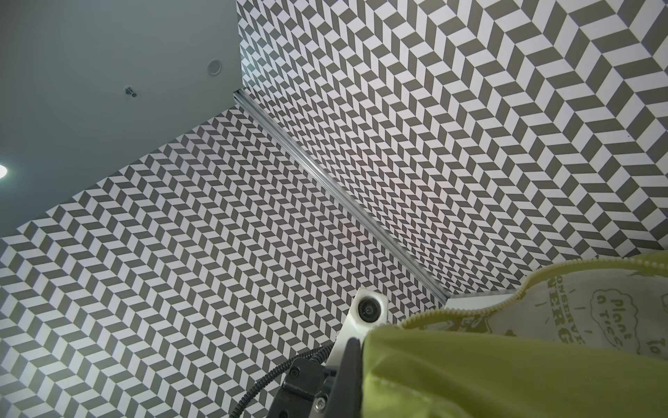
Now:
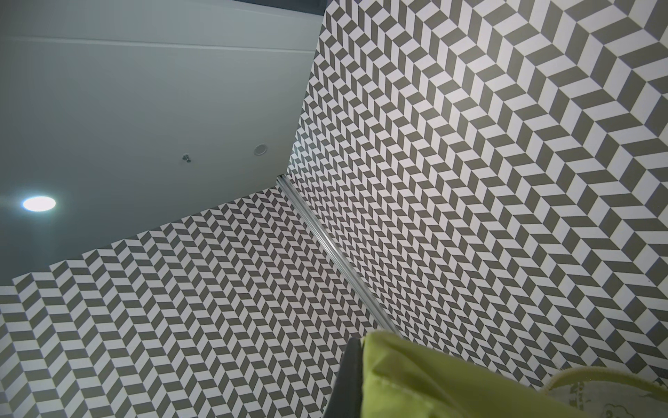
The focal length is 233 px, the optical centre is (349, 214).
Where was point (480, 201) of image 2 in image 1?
[475, 95]
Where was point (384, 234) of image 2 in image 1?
[373, 151]
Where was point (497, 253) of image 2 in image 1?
[493, 153]
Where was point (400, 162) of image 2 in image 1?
[381, 60]
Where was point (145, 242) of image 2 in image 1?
[109, 190]
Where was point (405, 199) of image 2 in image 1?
[391, 106]
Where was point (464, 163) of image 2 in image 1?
[457, 48]
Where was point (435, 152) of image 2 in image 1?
[422, 38]
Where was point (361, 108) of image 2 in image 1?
out of view
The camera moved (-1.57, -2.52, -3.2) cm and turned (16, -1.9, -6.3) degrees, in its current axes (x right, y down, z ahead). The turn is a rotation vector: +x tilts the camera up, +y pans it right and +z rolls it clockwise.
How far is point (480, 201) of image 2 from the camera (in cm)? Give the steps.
In image 1: (475, 95)
Lens distortion: small, but non-square pixels can throw off triangulation
Depth by eye ≈ 45.7 cm
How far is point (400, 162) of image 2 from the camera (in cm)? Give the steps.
In image 1: (381, 60)
Lens distortion: small, but non-square pixels can throw off triangulation
Depth by eye ≈ 54.7 cm
